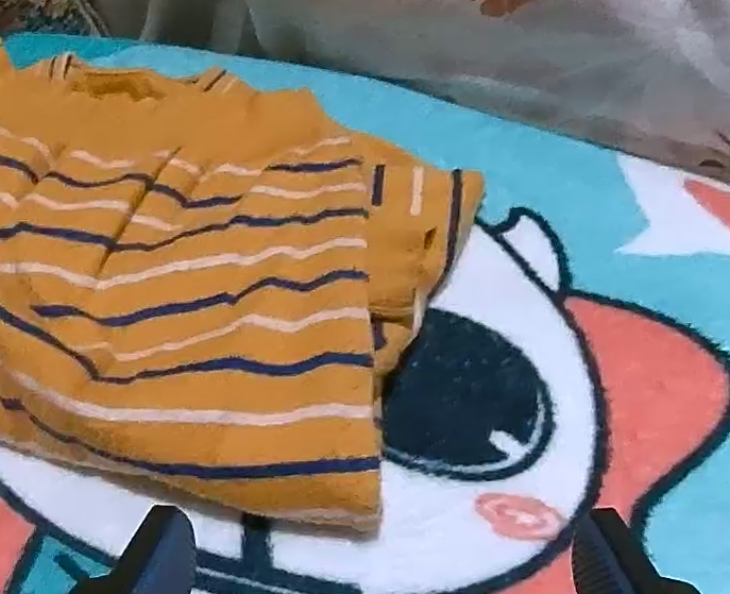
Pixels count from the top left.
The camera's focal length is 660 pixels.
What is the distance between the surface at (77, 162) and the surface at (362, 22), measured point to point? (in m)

Straight line: 0.200 m.

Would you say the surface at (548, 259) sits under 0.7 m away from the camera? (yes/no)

yes

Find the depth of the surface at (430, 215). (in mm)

About 339 mm from the camera.

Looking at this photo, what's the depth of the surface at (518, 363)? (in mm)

Approximately 316 mm.

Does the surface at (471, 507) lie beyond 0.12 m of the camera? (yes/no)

yes

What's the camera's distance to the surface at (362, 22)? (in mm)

The surface at (362, 22) sits about 399 mm away.

